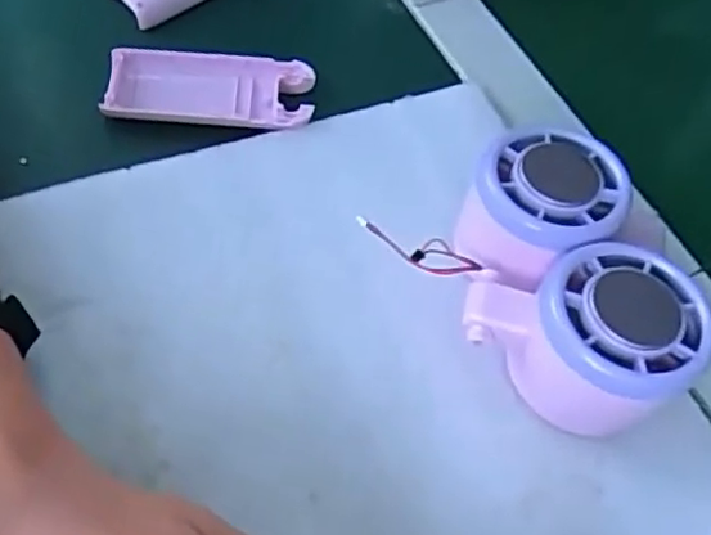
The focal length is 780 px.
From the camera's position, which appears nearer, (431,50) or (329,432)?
(329,432)

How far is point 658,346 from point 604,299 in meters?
0.022

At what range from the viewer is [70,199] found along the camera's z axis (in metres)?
0.342

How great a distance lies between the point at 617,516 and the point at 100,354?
200mm

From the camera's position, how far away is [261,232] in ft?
1.167

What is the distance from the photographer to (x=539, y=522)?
30.5cm

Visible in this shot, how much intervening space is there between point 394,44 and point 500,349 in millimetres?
214

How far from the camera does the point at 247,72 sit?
0.400 meters

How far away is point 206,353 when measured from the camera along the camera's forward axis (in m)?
0.322

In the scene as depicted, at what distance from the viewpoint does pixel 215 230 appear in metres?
0.350

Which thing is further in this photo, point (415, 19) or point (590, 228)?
point (415, 19)

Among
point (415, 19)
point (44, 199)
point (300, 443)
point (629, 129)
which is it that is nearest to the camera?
point (300, 443)

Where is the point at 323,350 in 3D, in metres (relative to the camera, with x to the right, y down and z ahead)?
(-0.015, 0.033, 0.324)

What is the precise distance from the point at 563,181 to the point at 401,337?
86 mm

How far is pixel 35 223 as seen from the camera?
0.333 metres

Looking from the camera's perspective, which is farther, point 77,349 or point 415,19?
point 415,19

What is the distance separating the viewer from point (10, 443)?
22.9cm

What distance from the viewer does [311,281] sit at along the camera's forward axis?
1.110 feet

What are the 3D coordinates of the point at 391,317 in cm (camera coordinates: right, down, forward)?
(1.2, 1.9, 32.8)

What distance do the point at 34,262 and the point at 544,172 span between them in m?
0.214

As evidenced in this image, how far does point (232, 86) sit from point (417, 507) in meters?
0.223

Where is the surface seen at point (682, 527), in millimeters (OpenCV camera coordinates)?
(110, 89, 312)

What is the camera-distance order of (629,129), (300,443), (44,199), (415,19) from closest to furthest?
(300,443), (44,199), (415,19), (629,129)
